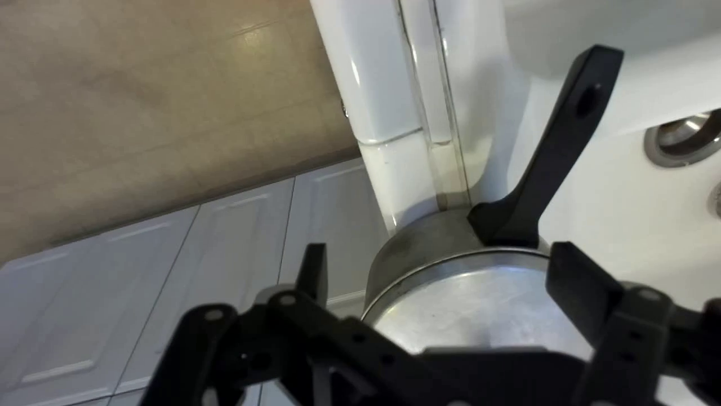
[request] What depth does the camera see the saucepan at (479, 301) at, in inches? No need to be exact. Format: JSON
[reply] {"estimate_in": 9}
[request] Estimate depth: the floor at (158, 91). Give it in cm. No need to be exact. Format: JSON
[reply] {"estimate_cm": 118}
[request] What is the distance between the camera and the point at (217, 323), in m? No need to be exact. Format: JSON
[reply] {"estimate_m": 0.10}
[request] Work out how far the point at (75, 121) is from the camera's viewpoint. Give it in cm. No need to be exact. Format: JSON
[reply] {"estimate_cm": 122}
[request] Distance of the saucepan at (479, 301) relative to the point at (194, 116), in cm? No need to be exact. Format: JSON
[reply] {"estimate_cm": 119}
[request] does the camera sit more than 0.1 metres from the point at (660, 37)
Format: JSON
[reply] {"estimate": true}
